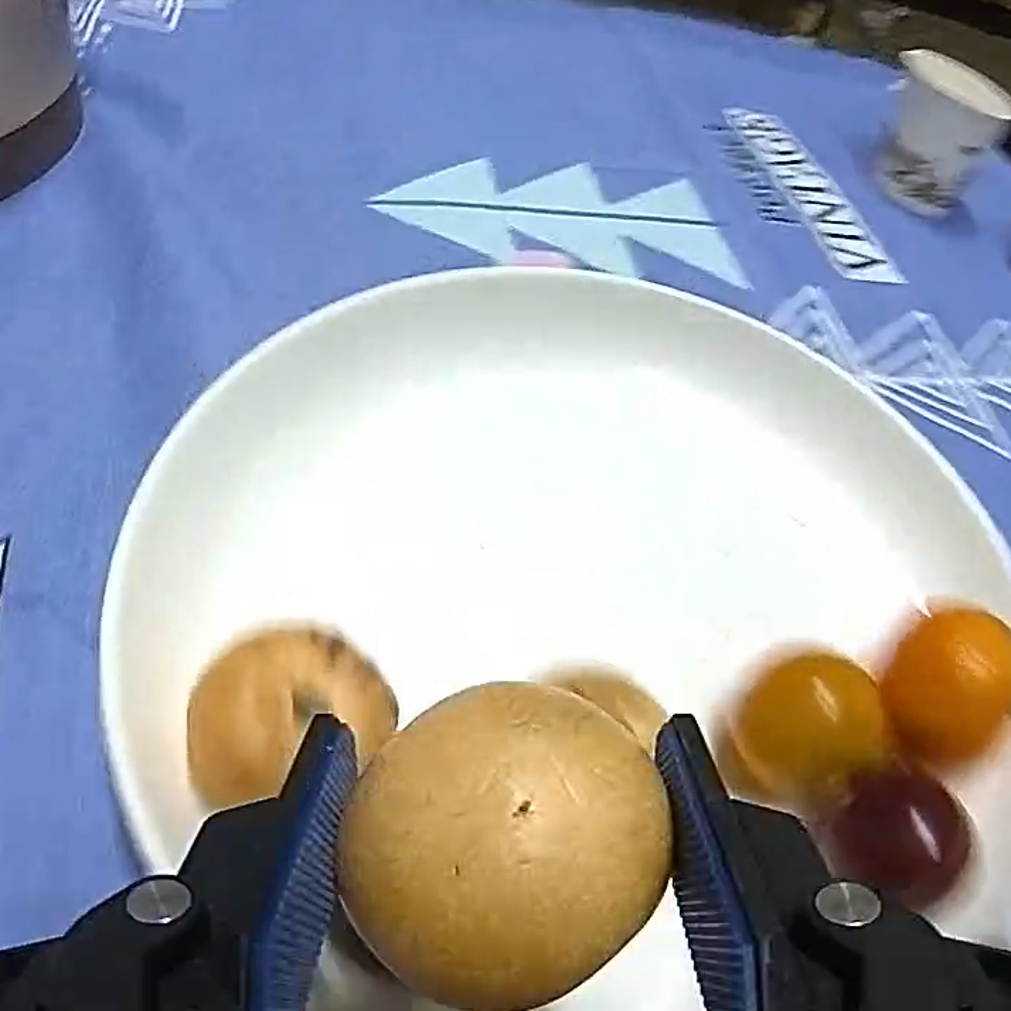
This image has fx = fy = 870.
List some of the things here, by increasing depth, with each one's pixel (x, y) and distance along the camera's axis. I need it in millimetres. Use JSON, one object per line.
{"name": "dark red fruit", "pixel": [899, 831], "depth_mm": 173}
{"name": "orange fruit", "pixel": [810, 721], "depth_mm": 192}

